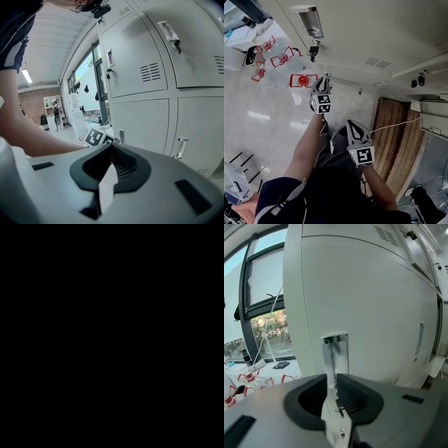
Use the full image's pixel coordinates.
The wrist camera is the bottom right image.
### Report the point-to-point distance between the locker door near x=381, y=310 and the point at x=364, y=307.
About 3.3 centimetres.

### What is the distance between the camera and the locker door near x=381, y=310?
About 12.0 centimetres.

### Between the point at x=311, y=291 and the point at x=281, y=355, which is further from where the shot was taken?
The point at x=281, y=355.

### Distance from the point at x=311, y=291 to the point at x=339, y=304?
About 4.6 centimetres.

### what depth is the point at x=299, y=274 at
About 9.5 centimetres.

### the camera and the point at x=381, y=316 more than 19 centimetres apart?
Nope.

### What's the distance between the point at x=299, y=274 and the point at x=266, y=364?
About 113.2 centimetres.

